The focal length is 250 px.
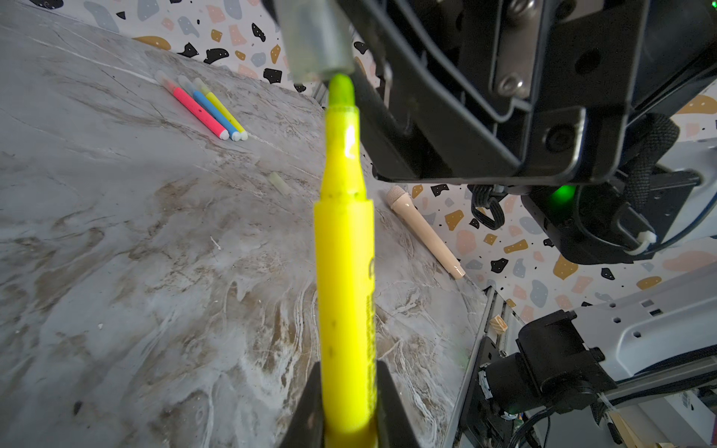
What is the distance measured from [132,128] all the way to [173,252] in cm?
17.4

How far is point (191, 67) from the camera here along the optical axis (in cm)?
46.2

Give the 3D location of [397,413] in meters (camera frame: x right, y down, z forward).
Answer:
(0.011, 0.040, 0.061)

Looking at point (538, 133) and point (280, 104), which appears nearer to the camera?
point (538, 133)

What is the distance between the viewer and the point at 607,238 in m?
0.156

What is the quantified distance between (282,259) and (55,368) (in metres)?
0.189

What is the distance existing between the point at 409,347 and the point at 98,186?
0.380 metres

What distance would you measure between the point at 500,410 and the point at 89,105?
2.045 feet

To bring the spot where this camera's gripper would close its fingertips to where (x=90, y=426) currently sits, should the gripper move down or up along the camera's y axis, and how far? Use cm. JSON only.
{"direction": "down", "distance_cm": 5.5}

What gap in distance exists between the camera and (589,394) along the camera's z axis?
10.88 inches

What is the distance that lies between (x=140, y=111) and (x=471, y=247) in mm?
689

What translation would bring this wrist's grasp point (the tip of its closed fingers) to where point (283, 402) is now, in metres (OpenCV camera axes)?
(-0.060, 0.082, 0.121)

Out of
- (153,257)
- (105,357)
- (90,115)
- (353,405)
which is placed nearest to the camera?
(353,405)

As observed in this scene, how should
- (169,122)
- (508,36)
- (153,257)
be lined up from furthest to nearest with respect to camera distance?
(169,122) → (153,257) → (508,36)

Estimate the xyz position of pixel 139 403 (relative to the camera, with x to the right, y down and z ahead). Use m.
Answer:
(-0.142, 0.104, 0.166)

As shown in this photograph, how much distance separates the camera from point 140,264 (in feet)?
0.712

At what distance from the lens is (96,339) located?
0.173m

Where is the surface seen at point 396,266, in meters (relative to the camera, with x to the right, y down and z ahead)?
(0.074, 0.052, 0.445)

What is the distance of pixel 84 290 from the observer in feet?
0.608

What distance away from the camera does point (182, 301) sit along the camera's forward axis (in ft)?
0.715

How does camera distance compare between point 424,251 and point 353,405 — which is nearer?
point 353,405

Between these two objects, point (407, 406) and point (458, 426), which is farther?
point (458, 426)

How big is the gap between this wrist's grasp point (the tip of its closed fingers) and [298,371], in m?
0.168

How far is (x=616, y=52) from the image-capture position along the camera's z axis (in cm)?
7.6

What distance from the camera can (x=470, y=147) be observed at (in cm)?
8.1

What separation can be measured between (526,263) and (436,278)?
0.860 feet

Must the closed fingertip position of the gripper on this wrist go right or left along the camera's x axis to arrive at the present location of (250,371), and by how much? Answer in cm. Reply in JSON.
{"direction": "left", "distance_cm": 8.8}
